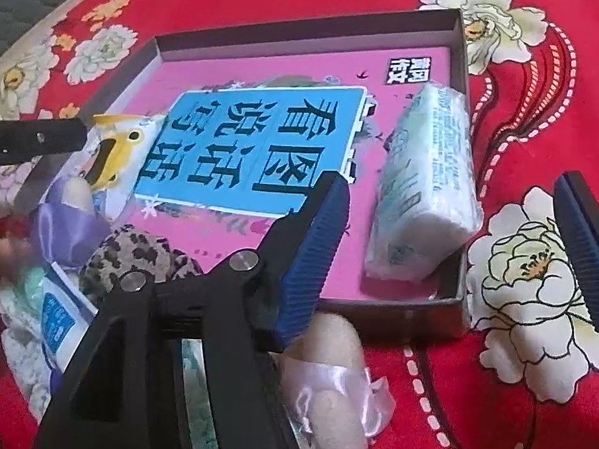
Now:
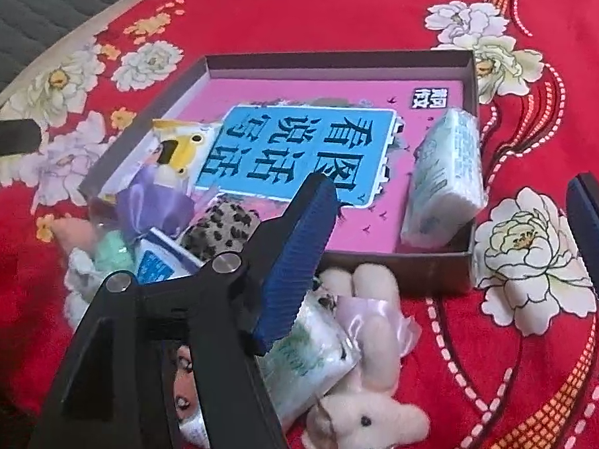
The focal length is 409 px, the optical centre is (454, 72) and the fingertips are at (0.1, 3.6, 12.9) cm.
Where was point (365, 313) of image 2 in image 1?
[315, 384]
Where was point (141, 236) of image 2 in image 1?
[48, 271]
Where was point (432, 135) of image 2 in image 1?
[405, 123]
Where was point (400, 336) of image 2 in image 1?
[366, 415]
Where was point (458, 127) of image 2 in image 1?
[438, 110]
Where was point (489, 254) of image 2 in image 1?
[488, 286]
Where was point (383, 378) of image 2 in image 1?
out of view
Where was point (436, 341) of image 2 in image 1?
[419, 405]
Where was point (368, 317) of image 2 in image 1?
[319, 390]
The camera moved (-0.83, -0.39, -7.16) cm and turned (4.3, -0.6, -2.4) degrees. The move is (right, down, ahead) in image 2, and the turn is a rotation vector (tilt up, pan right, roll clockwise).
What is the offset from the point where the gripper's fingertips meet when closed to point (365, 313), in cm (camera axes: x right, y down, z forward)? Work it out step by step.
Match in image 1: (315, 384)
Lens distortion: too large to triangulate
Depth by eye ≈ 16.5 cm
Right of the camera ≈ -4.2 cm
Down from the camera ≈ 11.4 cm
From the fingertips = (right, down, depth) - fingertips = (-4.2, 11.4, 16.5) - (0.1, 3.6, 12.9) = (-4.3, 7.8, 3.6) cm
Between the fingers? no
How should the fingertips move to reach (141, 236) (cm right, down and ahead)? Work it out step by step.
Match in image 1: (48, 271)
Lens distortion: too large to triangulate
Depth by eye ≈ 16.6 cm
Right of the camera ≈ -17.6 cm
Down from the camera ≈ 9.2 cm
From the fingertips = (right, down, depth) - fingertips = (-17.6, 9.2, 16.6) - (0.1, 3.6, 12.9) = (-17.7, 5.6, 3.7) cm
Between the fingers? no
